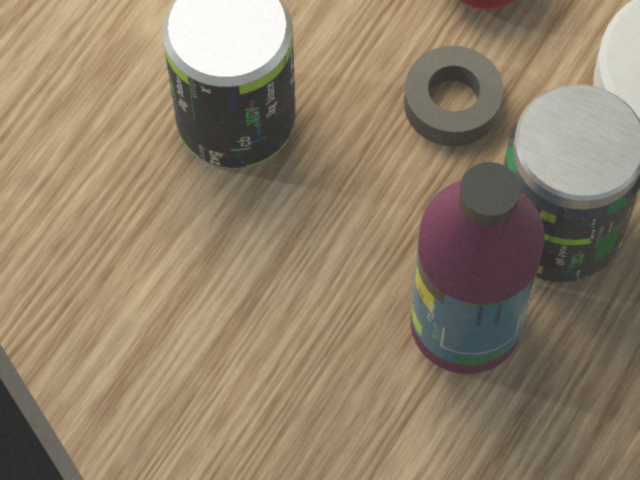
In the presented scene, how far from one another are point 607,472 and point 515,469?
0.052 m

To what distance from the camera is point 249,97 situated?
1042 mm

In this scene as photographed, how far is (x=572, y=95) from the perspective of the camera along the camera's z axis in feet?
3.331

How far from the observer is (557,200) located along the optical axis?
997 millimetres

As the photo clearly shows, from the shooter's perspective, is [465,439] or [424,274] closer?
[424,274]

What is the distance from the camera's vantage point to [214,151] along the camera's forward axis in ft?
3.614

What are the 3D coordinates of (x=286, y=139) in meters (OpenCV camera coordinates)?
(-0.020, -0.061, 1.122)

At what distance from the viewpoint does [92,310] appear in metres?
1.084

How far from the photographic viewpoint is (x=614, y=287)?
1089 mm

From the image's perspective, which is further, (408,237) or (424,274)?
(408,237)

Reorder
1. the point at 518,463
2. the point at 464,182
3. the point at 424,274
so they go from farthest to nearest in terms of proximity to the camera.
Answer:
the point at 518,463, the point at 424,274, the point at 464,182

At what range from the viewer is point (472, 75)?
1.131m

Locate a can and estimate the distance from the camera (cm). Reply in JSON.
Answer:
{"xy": [231, 78], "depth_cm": 102.4}

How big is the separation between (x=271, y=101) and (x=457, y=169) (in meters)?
0.133

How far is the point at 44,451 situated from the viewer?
37.95 inches

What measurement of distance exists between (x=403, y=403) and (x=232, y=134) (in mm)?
186

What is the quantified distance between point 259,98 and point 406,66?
14.0 cm

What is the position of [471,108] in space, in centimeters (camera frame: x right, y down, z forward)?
(9.2, -8.0, 111.8)
